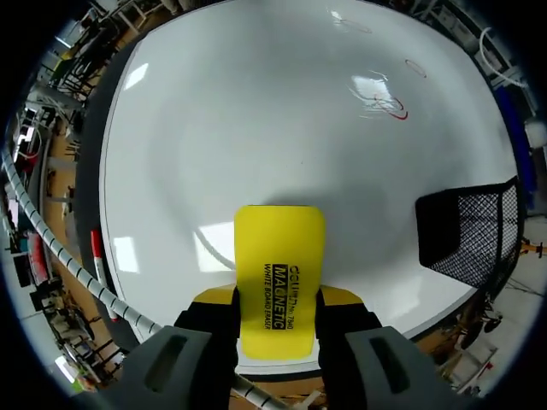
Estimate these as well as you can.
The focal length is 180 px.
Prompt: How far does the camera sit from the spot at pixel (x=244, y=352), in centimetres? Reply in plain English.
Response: The camera is separated from the spot at pixel (x=244, y=352) by 9.0 cm.

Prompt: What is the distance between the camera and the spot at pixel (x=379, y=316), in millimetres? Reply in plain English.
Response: In camera coordinates, the spot at pixel (x=379, y=316) has a depth of 137 mm.

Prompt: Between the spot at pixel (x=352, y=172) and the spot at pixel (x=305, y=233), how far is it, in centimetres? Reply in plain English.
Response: The straight-line distance between the spot at pixel (x=305, y=233) and the spot at pixel (x=352, y=172) is 8.0 cm.

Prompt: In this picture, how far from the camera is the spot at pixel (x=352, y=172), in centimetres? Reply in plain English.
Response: From the lens, the spot at pixel (x=352, y=172) is about 13.9 cm away.

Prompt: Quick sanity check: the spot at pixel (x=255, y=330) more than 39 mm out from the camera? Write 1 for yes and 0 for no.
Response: 1

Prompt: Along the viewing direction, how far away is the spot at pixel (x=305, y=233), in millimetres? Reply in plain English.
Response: From the lens, the spot at pixel (x=305, y=233) is about 91 mm away.

